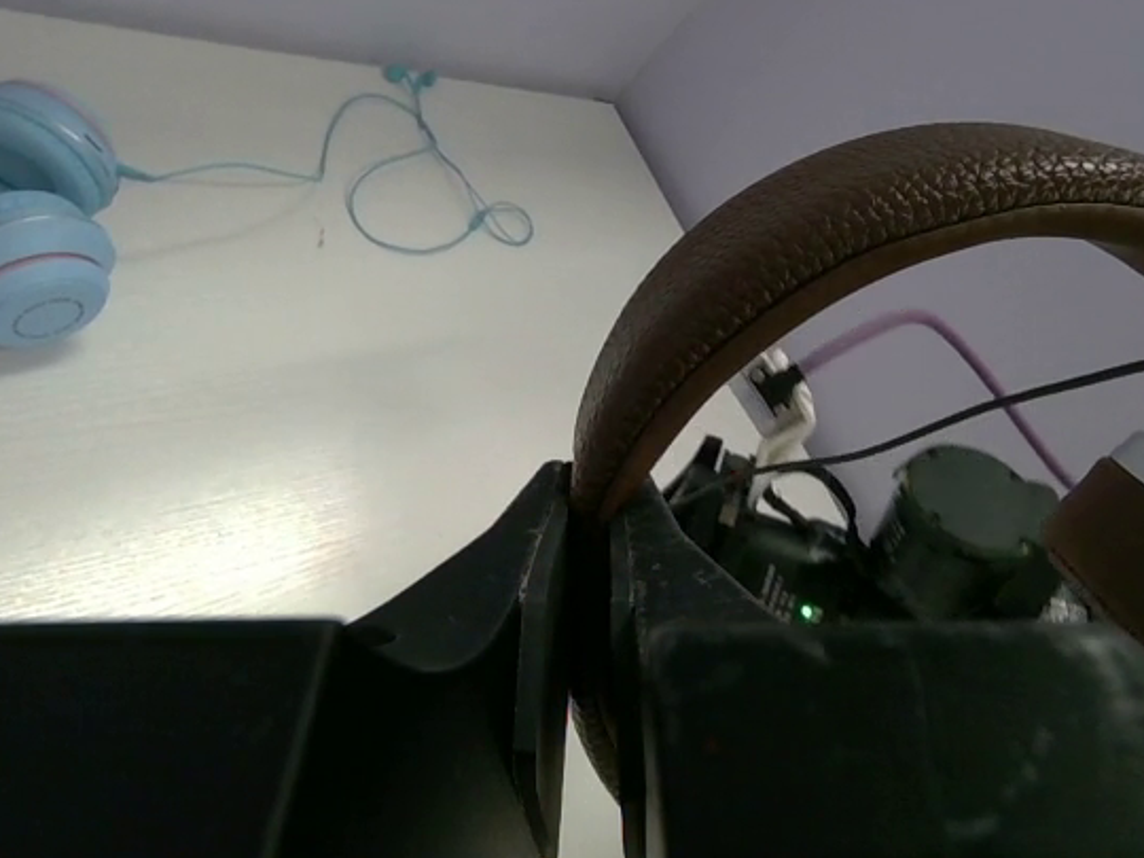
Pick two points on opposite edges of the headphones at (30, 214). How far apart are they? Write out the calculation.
Real span: about 14.2 cm
Endpoints: (30, 83), (30, 346)
Apparent span = 346 - 83 = 263 px
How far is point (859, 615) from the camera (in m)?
0.370
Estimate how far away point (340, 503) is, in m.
0.522
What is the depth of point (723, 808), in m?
0.030
